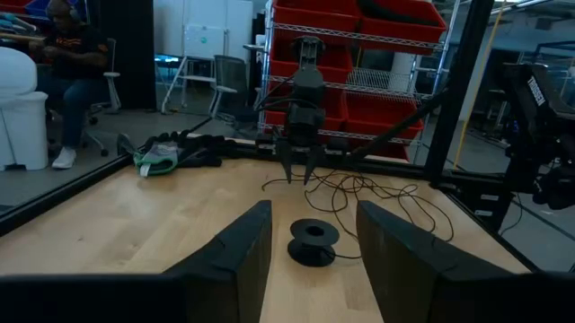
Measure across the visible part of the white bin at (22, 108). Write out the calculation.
True size ~ 56.6 cm
Edges: (23, 94), (24, 165)
Size in the image = sqrt((24 - 23)**2 + (165 - 94)**2) = 71 px
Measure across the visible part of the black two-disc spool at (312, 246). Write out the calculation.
True size ~ 6.2 cm
Edges: (310, 265), (316, 220)
Size in the image = sqrt((316 - 310)**2 + (265 - 220)**2) = 45 px
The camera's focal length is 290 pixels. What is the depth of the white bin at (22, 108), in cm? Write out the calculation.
Depth = focal length * true size / size in the image = 290 * 56.6 / 71 = 231.2 cm
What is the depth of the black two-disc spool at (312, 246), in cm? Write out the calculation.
Depth = focal length * true size / size in the image = 290 * 6.2 / 45 = 40.0 cm
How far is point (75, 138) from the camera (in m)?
2.554
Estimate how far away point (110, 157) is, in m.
2.665
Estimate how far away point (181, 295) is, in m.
0.036
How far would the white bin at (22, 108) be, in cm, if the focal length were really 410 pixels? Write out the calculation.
Depth = focal length * true size / size in the image = 410 * 56.6 / 71 = 326.8 cm
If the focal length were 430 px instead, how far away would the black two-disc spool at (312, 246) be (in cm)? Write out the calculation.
Depth = focal length * true size / size in the image = 430 * 6.2 / 45 = 59.2 cm
